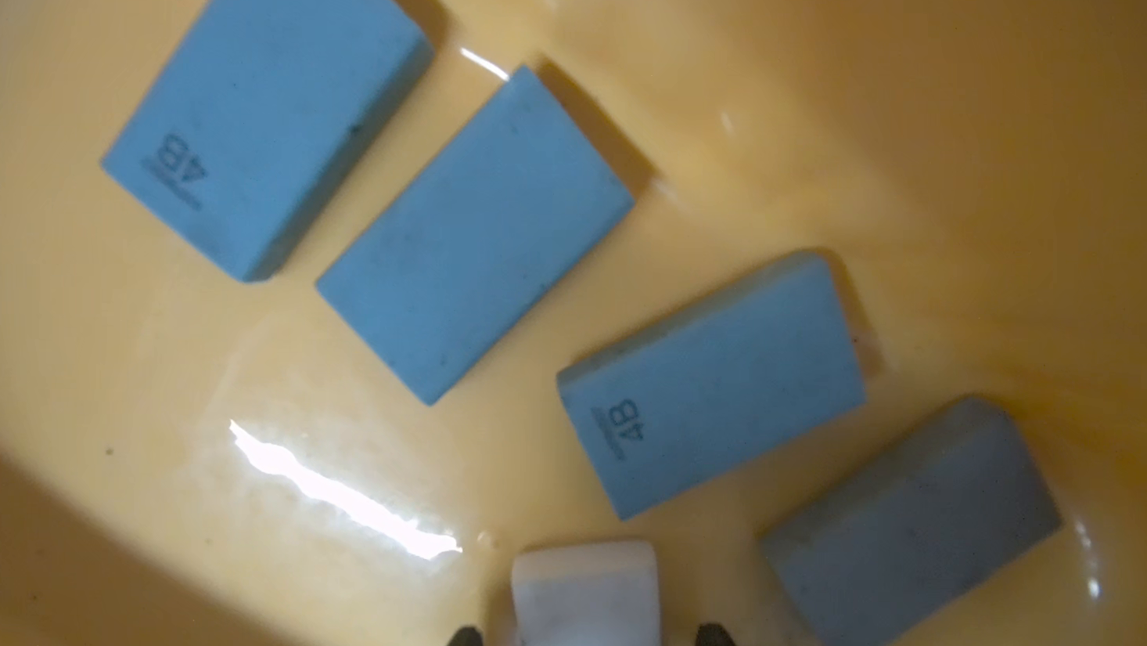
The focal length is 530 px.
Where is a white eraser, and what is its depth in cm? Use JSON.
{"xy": [584, 590], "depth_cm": 8.9}
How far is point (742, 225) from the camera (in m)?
0.084
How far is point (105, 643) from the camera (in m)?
0.100
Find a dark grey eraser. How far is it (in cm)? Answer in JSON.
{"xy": [943, 509], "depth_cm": 8.5}
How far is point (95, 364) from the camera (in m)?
0.090
